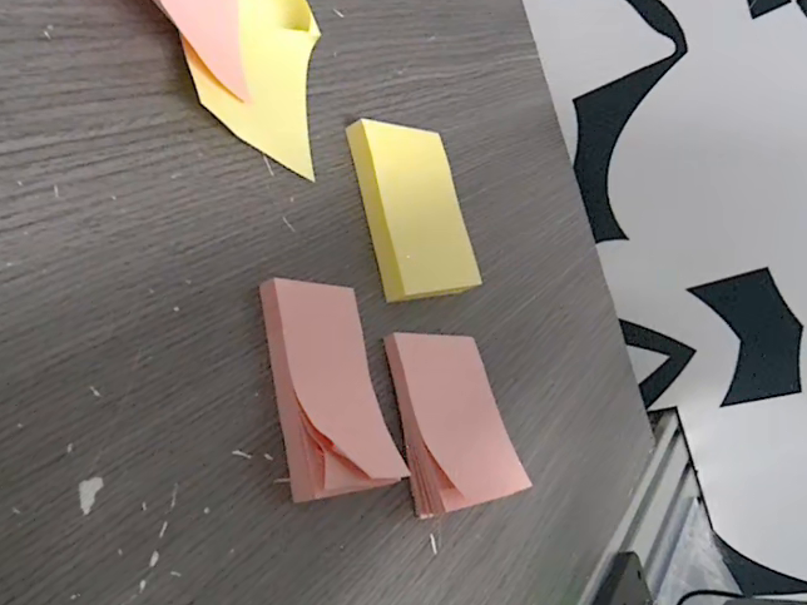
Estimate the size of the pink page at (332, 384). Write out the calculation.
Actual size ≈ 7.5 cm
Opposite edges: (314, 284), (352, 491)
Size in pixels = √((352 - 314)² + (491 - 284)²) = 210 px
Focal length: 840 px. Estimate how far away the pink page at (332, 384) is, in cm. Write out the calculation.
Depth = focal length × actual size / size in pixels = 840 × 7.5 / 210 = 30.0 cm
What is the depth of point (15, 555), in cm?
20.9
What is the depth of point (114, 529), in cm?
23.4
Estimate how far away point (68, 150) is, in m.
0.246
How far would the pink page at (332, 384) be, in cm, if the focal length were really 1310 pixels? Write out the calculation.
Depth = focal length × actual size / size in pixels = 1310 × 7.5 / 210 = 46.8 cm
